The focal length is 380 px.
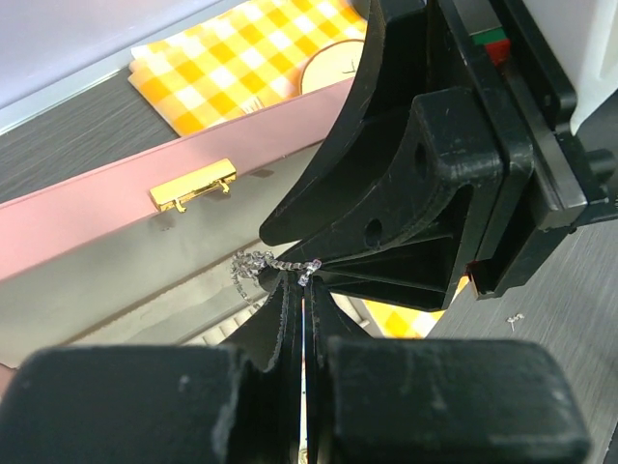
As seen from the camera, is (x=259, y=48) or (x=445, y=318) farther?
(x=259, y=48)

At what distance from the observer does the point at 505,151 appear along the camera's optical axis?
0.07 meters

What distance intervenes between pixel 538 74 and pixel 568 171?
0.02 m

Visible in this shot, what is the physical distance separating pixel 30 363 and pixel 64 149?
1.349ft

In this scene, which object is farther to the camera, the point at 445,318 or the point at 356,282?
the point at 445,318

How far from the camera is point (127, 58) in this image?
430mm

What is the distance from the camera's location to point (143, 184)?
5.49 inches

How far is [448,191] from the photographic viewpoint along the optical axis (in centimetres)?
7.7

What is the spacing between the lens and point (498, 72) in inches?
3.33

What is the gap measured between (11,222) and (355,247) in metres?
0.11

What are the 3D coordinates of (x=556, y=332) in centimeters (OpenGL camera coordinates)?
(31.3, -12.4, -47.6)

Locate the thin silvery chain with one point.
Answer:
(266, 262)

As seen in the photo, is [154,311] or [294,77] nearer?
[154,311]

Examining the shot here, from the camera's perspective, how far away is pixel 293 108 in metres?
0.17

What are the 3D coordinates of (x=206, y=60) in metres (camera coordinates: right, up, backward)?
(-0.122, 0.204, -0.444)

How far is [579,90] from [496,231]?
36 millimetres

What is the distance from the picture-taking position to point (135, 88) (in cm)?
41.1

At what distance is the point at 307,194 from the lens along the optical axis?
0.15m
